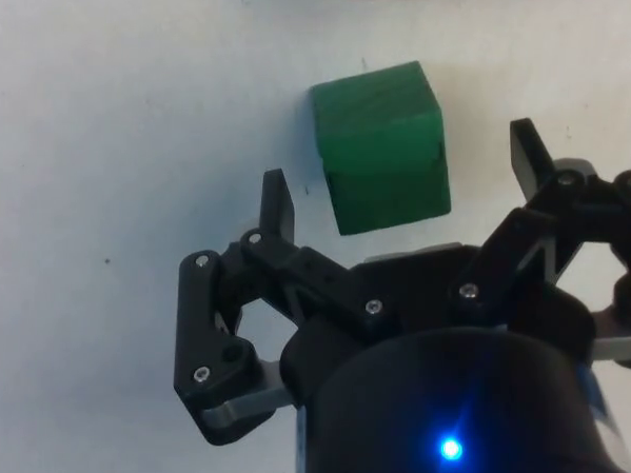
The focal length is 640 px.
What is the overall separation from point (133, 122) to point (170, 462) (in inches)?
10.34

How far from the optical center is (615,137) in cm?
30.8

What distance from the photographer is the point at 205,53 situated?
27.7cm

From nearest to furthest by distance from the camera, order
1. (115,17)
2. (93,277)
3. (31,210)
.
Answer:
(115,17) → (31,210) → (93,277)

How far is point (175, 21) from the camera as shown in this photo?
10.58 inches

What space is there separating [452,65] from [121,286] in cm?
20.7

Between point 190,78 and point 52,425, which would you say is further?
point 52,425

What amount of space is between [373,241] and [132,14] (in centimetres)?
15.9

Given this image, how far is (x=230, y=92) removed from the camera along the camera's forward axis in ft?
0.944

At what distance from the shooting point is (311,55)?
0.915 feet

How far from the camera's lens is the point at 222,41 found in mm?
274

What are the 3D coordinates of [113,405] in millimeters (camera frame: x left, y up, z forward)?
(130, -108, 411)

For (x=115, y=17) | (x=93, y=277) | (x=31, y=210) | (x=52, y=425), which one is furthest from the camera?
(x=52, y=425)

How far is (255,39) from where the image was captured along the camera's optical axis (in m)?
0.274

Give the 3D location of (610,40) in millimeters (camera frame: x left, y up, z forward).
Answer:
(-127, 84, 280)

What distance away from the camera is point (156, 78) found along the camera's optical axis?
28.3 cm

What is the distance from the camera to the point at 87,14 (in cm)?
26.6

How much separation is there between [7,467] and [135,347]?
15.8 cm

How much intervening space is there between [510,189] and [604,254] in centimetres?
7.3

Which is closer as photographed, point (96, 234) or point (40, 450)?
point (96, 234)

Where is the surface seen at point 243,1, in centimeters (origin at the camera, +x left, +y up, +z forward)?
(2.9, 9.6, 26.5)

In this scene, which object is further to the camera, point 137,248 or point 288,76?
point 137,248

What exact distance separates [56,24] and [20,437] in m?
0.288
